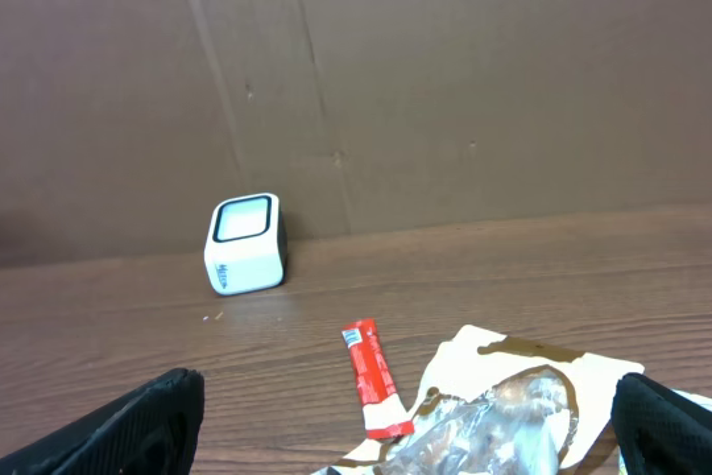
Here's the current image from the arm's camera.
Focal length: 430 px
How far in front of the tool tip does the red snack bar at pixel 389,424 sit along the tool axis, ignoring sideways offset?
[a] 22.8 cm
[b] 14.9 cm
b
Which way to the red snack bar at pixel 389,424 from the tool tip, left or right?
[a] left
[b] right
a
